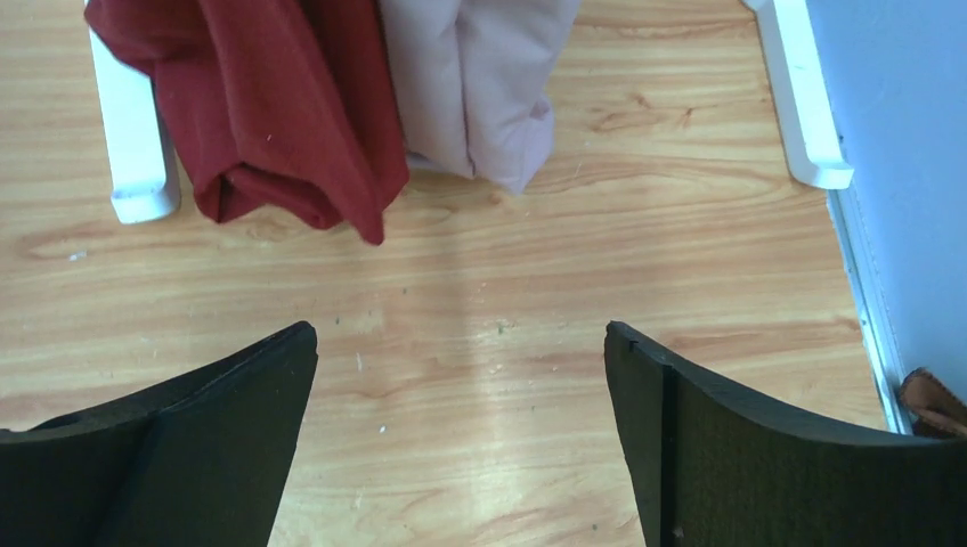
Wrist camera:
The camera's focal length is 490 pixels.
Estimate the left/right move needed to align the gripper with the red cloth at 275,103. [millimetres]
66 millimetres to the left, more or less.
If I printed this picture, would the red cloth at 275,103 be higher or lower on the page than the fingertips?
The red cloth at 275,103 is higher in the picture.
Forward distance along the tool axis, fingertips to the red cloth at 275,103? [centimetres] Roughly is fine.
The red cloth at 275,103 is 7 centimetres ahead.
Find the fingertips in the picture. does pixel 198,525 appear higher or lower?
In the picture, pixel 198,525 appears lower than the fingertips.
